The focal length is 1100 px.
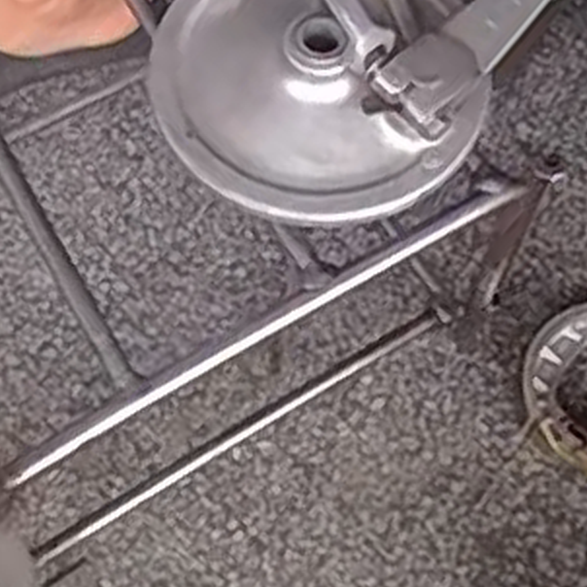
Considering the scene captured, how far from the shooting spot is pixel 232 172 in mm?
413

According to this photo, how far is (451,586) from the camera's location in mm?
589

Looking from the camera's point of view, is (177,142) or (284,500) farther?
(284,500)

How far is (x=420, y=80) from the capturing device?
15.80 inches

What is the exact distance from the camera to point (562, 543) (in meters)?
0.600

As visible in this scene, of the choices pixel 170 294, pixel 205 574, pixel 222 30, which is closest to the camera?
pixel 222 30

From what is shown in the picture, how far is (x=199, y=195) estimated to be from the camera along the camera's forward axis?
67.0 cm

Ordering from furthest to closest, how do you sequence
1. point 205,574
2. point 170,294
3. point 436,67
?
point 170,294 > point 205,574 > point 436,67

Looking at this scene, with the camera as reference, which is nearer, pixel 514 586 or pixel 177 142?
pixel 177 142

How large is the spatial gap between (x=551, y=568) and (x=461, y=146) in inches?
10.79

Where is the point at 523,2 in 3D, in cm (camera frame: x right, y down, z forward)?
(8.6, -10.8, 41.0)

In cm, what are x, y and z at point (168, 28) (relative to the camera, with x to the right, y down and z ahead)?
(-5.0, -10.7, 43.6)

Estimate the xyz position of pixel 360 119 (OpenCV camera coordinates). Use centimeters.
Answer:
(2.6, -6.7, 42.0)

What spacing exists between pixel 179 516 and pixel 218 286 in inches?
5.36

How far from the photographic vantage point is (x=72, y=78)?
2.297 feet

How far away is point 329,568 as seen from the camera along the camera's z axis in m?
0.587

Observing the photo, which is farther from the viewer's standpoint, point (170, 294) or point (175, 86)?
point (170, 294)

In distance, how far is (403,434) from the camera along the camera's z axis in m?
0.619

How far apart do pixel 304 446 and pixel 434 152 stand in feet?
0.790

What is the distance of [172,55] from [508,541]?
324 mm

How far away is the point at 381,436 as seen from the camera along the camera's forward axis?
2.025ft

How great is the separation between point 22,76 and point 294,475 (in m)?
0.304

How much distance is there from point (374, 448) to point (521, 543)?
0.301ft
